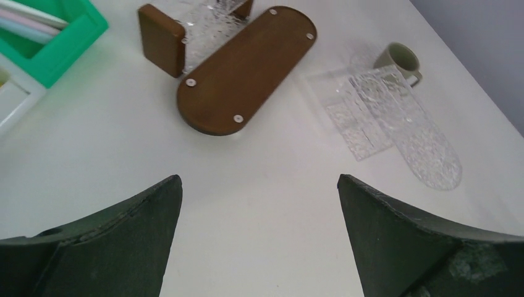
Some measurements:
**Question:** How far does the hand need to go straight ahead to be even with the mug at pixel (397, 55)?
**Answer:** 13.8 in.

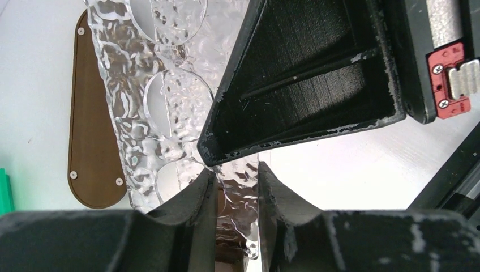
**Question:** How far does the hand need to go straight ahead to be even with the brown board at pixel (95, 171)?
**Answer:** 4.3 in.

